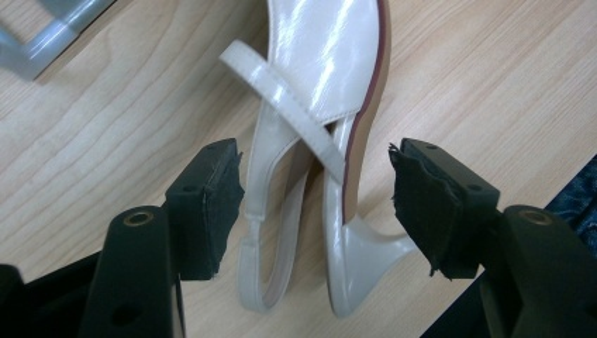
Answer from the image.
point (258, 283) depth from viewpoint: 14.5 cm
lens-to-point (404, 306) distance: 19.2 cm
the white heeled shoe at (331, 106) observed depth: 12.4 cm
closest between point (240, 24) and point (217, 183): Point (217, 183)
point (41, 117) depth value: 16.3 cm
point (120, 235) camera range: 6.8 cm
